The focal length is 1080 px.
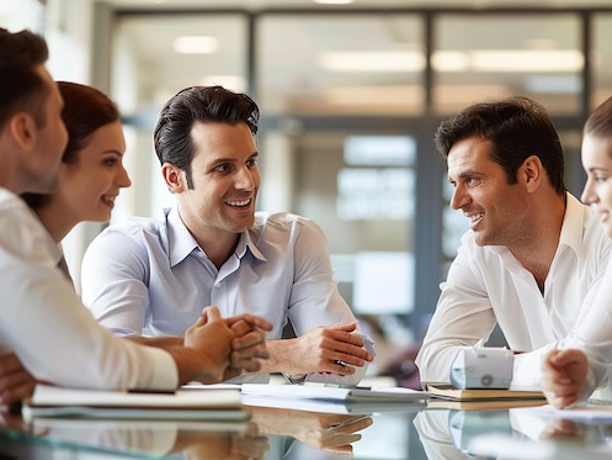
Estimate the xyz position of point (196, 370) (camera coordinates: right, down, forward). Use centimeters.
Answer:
(-19, 24, 186)

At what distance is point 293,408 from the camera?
2.07m

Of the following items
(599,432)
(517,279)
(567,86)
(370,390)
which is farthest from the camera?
(567,86)

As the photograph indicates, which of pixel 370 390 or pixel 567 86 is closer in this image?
pixel 370 390

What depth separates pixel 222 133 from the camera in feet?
10.5

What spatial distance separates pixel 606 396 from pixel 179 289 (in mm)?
1207

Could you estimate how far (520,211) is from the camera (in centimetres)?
311

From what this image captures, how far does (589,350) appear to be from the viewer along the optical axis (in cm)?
222

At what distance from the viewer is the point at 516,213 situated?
122 inches

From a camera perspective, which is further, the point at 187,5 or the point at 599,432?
the point at 187,5

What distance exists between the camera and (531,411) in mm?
2016

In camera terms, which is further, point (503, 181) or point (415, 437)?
point (503, 181)

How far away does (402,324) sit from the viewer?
7593mm

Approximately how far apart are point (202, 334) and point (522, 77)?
598 centimetres

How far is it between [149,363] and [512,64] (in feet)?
20.5

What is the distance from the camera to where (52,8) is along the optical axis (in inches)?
287

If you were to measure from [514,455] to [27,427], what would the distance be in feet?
2.30

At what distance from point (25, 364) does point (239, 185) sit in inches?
58.0

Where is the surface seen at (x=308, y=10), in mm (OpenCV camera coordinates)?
(18, -1568, 7715)

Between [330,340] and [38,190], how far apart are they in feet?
2.90

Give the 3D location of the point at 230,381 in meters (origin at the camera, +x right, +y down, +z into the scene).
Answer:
(-0.20, 0.41, 2.92)

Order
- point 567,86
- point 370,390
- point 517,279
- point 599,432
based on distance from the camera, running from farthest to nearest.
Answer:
point 567,86 → point 517,279 → point 370,390 → point 599,432

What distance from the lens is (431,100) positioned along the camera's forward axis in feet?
24.9
